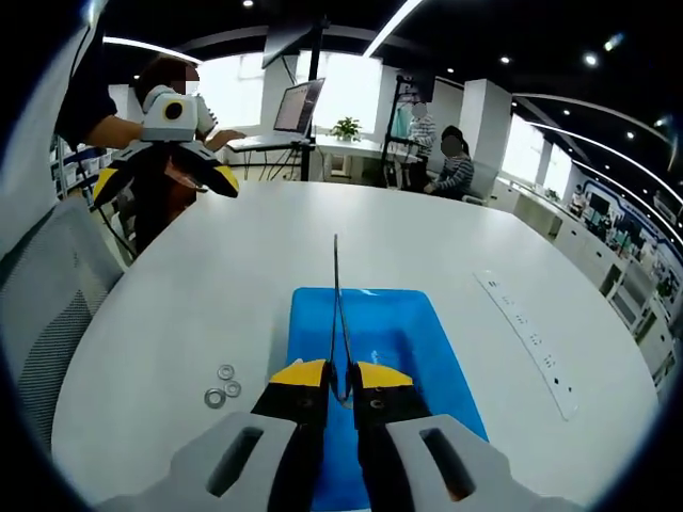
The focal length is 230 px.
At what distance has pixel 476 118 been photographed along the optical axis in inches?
112.12

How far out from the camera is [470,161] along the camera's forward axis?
163.5cm

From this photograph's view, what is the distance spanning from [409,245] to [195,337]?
1.162ft

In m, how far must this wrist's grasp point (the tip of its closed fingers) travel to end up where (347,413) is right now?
0.06

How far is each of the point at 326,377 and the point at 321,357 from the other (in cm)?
10.5

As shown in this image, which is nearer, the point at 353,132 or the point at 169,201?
the point at 169,201

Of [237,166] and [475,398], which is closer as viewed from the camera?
[475,398]

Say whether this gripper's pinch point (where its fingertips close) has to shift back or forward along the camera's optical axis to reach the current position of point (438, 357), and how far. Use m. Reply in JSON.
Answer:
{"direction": "forward", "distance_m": 0.033}

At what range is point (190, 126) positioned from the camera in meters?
0.20

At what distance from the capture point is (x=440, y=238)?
0.44 m

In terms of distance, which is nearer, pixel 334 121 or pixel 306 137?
pixel 306 137

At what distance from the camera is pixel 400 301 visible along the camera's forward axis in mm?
204

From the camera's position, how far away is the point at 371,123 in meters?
3.66

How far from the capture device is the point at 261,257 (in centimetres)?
30.8

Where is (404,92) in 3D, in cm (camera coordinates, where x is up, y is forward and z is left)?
(139.7, 144.1, -51.3)

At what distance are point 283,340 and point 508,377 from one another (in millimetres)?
246

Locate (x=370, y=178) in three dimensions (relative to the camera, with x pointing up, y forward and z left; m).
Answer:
(1.006, 2.646, -0.341)

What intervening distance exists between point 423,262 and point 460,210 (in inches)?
16.79

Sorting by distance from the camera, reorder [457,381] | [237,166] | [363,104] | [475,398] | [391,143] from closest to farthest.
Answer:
[457,381]
[475,398]
[391,143]
[363,104]
[237,166]

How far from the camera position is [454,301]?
0.907ft

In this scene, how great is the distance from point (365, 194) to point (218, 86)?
4.66 metres

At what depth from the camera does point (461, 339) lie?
0.22 m

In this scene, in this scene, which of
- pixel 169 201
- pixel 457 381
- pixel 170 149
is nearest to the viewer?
pixel 457 381

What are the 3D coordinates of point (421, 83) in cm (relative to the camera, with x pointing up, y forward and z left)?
(136.2, 126.6, -60.0)

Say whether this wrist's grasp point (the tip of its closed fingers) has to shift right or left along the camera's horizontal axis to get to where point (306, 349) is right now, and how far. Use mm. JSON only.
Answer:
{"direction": "left", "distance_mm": 38}

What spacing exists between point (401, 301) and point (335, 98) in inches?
170.75

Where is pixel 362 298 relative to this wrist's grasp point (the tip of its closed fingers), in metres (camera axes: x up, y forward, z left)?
(0.028, 0.071, -0.013)
